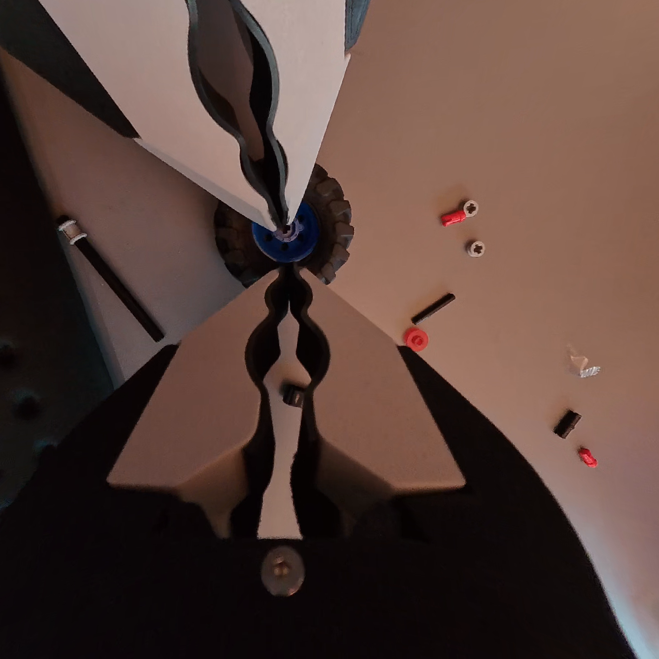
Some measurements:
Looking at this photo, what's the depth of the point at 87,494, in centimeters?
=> 5.9 centimeters
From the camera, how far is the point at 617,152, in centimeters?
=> 20.1 centimeters
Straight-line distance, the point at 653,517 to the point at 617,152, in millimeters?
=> 223 millimeters
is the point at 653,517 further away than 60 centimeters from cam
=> no
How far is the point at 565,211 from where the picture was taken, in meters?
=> 0.201 meters
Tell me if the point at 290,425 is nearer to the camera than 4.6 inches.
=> no
